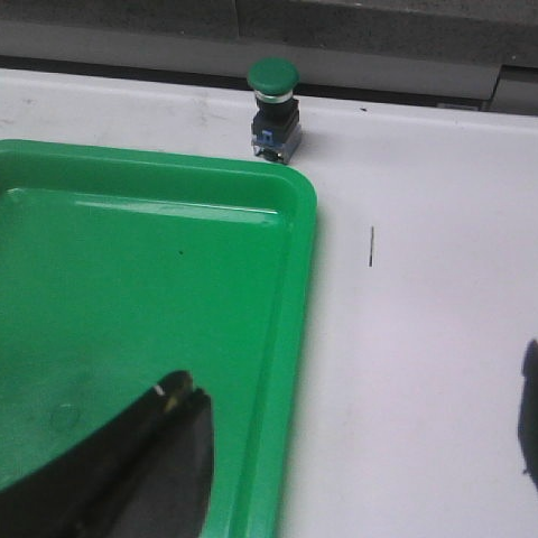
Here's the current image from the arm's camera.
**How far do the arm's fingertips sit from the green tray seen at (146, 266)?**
30.8 cm

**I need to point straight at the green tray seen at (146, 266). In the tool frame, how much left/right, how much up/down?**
left by 14.8 cm; down by 7.1 cm

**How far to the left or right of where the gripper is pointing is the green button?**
left by 6.2 cm

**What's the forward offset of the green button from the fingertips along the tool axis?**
32.7 cm

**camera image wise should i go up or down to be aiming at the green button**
up

